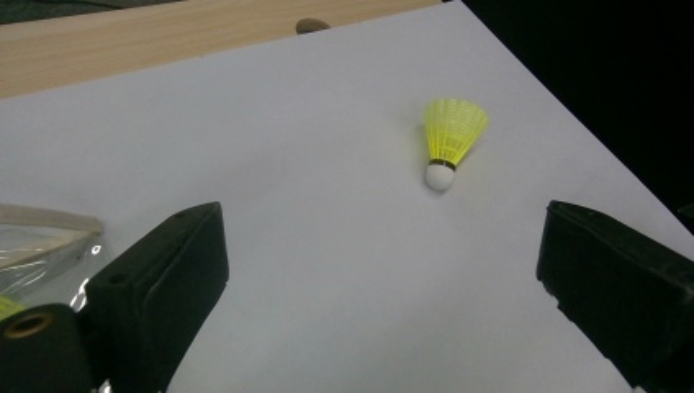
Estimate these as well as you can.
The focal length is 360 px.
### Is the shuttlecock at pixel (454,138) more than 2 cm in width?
yes

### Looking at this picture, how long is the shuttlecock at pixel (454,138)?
approx. 7 cm

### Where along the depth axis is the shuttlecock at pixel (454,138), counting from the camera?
approx. 33 cm

